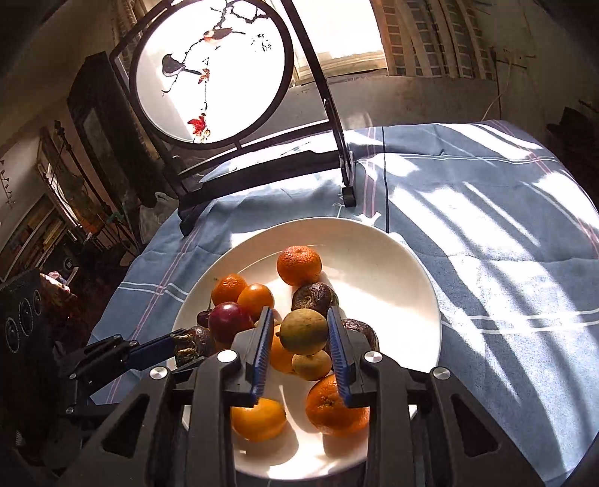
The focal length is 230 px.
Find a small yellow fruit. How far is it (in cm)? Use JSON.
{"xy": [262, 422], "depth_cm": 12.8}
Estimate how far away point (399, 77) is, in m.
0.67
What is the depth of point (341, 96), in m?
0.82
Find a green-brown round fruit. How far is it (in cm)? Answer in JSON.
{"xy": [304, 328], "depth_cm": 11.2}
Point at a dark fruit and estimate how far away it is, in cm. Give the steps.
Location: (317, 296)
Edge pixels: (293, 293), (338, 303)
Apparent size = √((338 - 293)² + (303 - 293)²) = 46 px
Physical size ≈ 4.2 cm
Depth = focal length · physical size / apparent size = 230 · 4.2 / 46 = 21.0 cm
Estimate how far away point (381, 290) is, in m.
0.20
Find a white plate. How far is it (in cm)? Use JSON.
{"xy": [381, 283], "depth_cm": 20.1}
